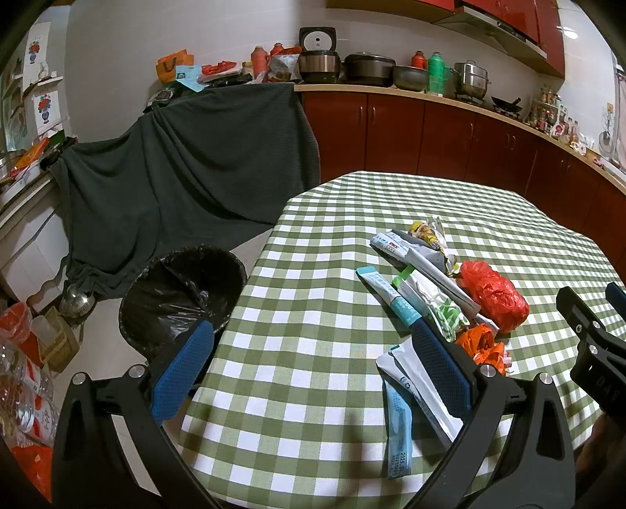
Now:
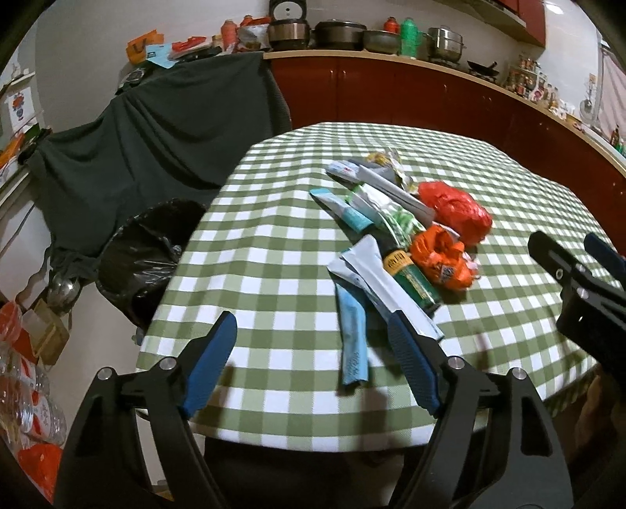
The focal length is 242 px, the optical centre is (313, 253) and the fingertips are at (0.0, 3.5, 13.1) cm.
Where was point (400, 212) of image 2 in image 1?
[448, 306]
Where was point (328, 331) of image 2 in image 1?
[375, 425]
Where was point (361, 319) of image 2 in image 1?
[408, 421]
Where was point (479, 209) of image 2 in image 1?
[519, 299]
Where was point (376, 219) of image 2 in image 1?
[423, 311]
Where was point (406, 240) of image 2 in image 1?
[451, 336]
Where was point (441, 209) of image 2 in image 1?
[485, 300]
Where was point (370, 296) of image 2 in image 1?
[418, 401]
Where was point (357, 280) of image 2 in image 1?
[408, 385]
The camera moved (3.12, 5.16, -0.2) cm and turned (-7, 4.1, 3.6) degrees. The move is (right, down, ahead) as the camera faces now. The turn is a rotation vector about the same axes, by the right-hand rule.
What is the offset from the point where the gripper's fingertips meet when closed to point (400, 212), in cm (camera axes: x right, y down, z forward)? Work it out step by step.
In image 1: (448, 306)
Lens distortion: too large to triangulate
Depth by eye ≈ 20.0 cm
Right of the camera ≈ 7.6 cm
Down from the camera ≈ -3.6 cm
From the fingertips = (right, down, depth) − fingertips = (7.6, -3.6, 20.0) − (0.0, 3.5, 13.1) = (7.6, -7.1, 6.9) cm
Is that point where the fingertips would close? no
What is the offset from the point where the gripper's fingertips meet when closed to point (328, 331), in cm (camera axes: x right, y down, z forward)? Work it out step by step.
In image 1: (375, 425)
Lens distortion: too large to triangulate
Depth by eye ≈ 15.5 cm
Right of the camera ≈ 1.0 cm
Down from the camera ≈ 5.2 cm
From the fingertips = (right, down, depth) − fingertips = (1.0, 5.2, 15.5) − (0.0, 3.5, 13.1) = (1.0, 1.7, 2.4) cm
Is that point where the fingertips would close? no
